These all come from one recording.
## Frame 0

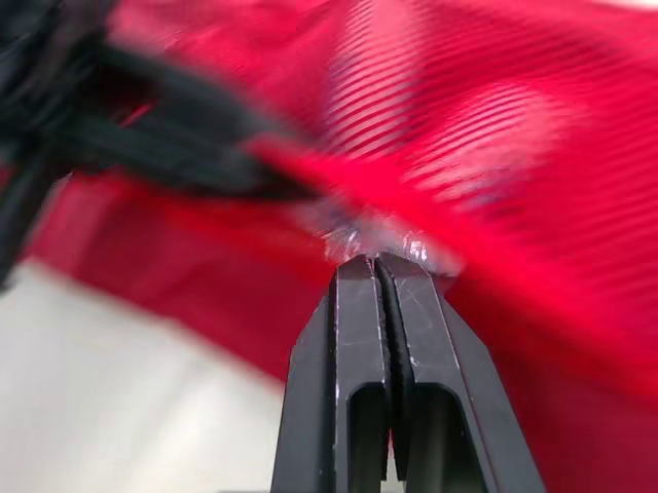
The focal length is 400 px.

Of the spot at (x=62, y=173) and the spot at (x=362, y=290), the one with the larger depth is the spot at (x=62, y=173).
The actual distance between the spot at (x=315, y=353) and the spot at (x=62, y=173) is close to 10.5 cm.
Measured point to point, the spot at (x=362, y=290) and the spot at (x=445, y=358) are 1.9 cm apart.
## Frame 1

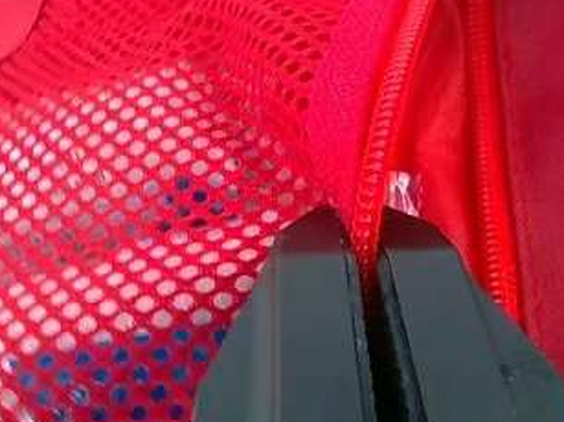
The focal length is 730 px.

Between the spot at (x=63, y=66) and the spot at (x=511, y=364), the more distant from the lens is the spot at (x=63, y=66).
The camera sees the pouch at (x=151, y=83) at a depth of 13.5 cm.
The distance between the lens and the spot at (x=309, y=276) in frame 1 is 7.3 cm.
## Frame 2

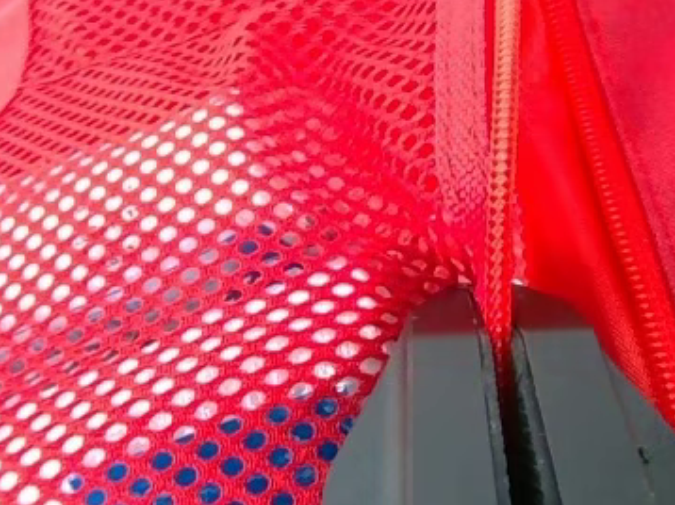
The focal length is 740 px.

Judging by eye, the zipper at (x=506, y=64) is 10.2 cm from the camera.
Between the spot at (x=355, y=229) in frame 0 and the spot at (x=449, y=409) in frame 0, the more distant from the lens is the spot at (x=355, y=229) in frame 0.
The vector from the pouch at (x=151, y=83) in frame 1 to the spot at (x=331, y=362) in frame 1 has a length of 8.4 cm.
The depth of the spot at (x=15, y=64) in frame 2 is 15.6 cm.
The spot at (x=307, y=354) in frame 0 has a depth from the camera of 6.4 cm.
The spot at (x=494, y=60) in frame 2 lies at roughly 10.4 cm from the camera.
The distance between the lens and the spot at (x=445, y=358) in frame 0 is 6.1 cm.
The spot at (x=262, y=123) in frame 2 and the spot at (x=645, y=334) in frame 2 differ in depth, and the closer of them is the spot at (x=645, y=334) in frame 2.
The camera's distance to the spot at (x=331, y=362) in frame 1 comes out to 6.6 cm.
